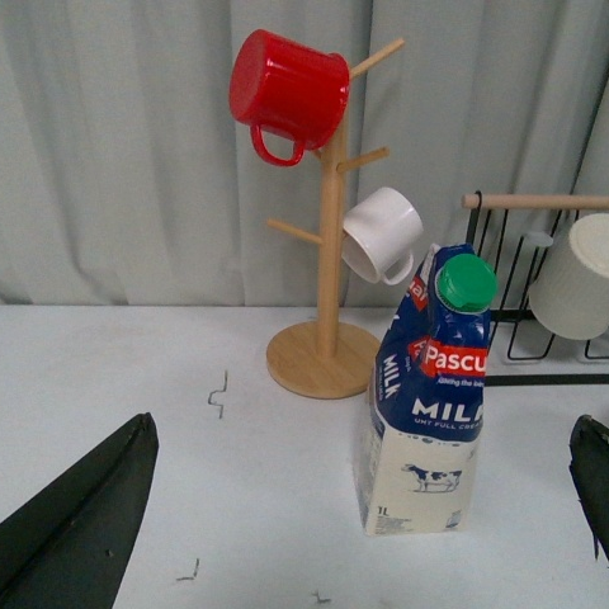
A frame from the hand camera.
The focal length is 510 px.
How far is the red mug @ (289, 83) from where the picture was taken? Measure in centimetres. 35.3 centimetres from the camera.
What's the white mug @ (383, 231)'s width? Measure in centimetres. My estimate is 7.0 centimetres.
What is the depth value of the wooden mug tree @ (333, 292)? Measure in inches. Roughly 19.1 inches.
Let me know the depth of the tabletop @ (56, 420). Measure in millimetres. Looks like 460 millimetres.
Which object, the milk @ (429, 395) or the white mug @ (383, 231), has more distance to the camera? I'd go with the white mug.
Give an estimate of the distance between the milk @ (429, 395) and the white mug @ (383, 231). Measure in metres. About 0.220 metres.
